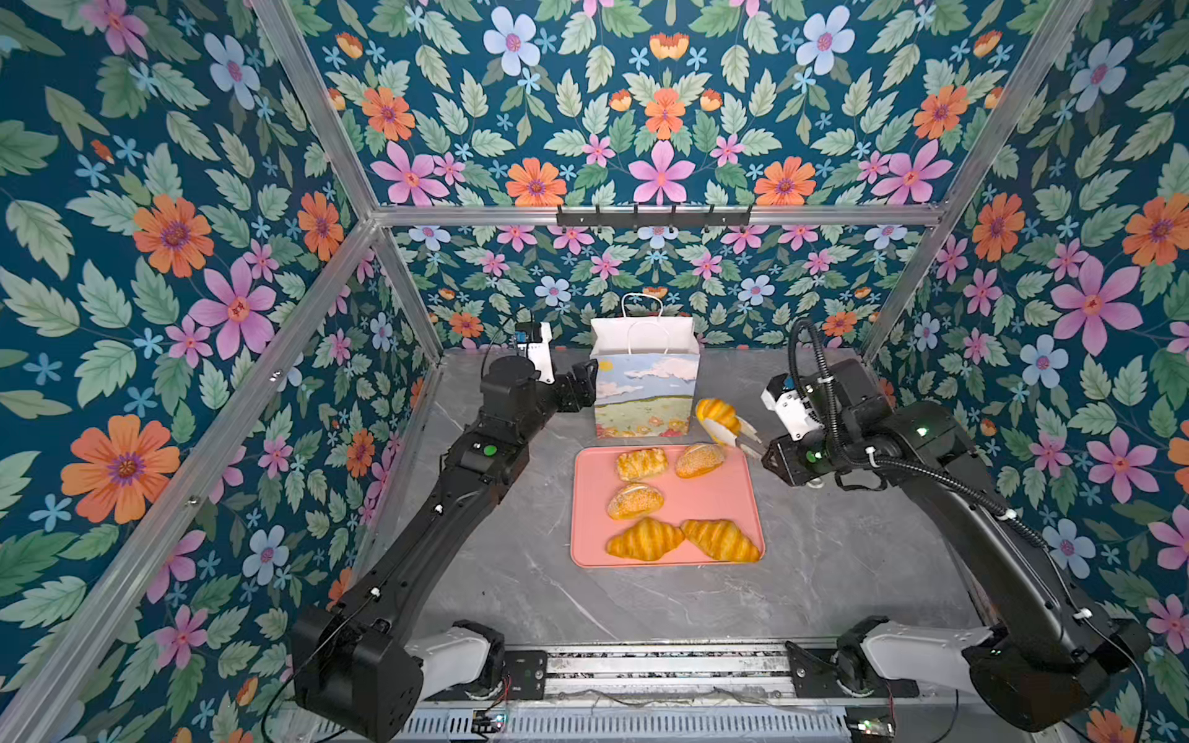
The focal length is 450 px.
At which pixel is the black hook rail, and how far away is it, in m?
(636, 217), 0.923 m
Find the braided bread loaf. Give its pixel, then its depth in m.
(633, 465), 0.963 m
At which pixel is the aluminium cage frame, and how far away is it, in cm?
(130, 573), 48.5 cm
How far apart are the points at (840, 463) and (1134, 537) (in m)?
0.46
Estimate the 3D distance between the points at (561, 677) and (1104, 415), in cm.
92.7
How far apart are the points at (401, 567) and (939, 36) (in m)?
1.06
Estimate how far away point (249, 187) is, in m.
0.68
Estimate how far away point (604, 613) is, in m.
0.83
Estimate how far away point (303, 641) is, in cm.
39.5
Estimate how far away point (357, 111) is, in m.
0.81
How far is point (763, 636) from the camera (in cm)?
80.6
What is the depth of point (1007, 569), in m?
0.41
